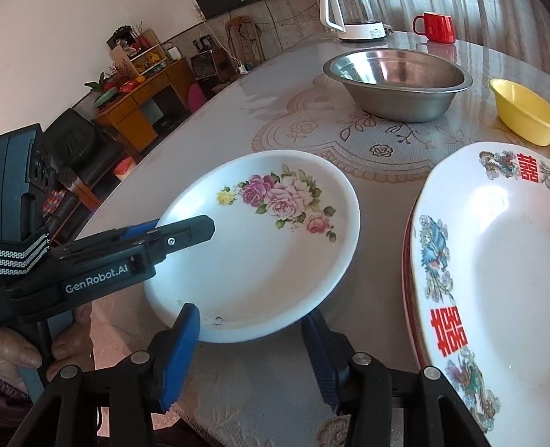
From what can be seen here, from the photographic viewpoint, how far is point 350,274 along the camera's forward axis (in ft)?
0.476

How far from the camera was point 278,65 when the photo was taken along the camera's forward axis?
478 millimetres

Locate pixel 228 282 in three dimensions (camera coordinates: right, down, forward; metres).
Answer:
(-0.029, 0.037, 0.152)

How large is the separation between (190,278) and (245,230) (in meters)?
0.050

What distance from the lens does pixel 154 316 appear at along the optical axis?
0.166 meters

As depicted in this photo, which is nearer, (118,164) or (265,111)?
(265,111)

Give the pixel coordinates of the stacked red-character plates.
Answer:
(499, 304)

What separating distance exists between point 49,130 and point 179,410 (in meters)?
2.854

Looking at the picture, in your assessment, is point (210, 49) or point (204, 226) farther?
point (210, 49)

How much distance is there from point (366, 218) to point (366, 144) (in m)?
0.090

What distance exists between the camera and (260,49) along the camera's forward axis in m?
1.846

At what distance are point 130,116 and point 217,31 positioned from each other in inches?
48.41

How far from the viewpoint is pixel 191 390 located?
122 mm

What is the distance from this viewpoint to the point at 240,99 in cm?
39.1

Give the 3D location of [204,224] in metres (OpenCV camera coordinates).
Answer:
(-0.048, 0.000, 0.166)

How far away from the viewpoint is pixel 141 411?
0.044 meters

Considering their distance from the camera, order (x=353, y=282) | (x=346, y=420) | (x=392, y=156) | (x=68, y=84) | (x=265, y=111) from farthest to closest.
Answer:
(x=68, y=84) > (x=265, y=111) > (x=392, y=156) > (x=353, y=282) > (x=346, y=420)

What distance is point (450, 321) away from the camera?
0.078 metres
